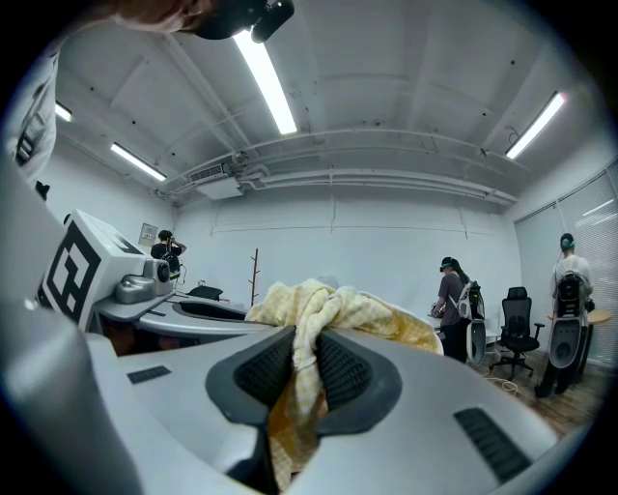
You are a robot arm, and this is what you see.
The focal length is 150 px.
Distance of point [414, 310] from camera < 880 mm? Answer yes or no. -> no
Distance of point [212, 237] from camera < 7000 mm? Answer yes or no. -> yes
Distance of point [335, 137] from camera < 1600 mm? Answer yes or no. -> no
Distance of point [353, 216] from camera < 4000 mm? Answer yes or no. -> yes
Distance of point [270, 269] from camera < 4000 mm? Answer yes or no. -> yes
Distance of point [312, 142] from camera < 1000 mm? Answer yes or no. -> no
